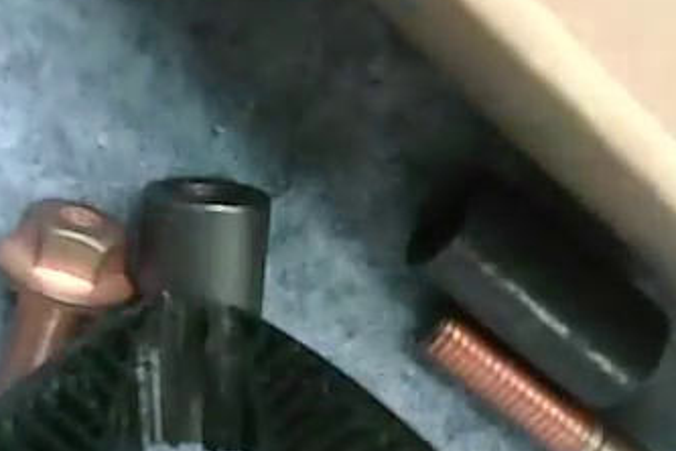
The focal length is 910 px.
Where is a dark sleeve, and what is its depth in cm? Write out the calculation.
Location: (204, 240)
Edge pixels: (129, 228), (267, 251)
Apparent size = sqrt((267 - 129)**2 + (251 - 228)**2) = 140 px
Physical size ~ 1.9 cm
Depth = focal length * physical size / apparent size = 910 * 1.9 / 140 = 12.3 cm
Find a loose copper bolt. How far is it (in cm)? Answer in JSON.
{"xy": [63, 256], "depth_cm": 12.3}
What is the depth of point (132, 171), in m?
0.133
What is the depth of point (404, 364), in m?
0.139
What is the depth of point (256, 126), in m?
0.132
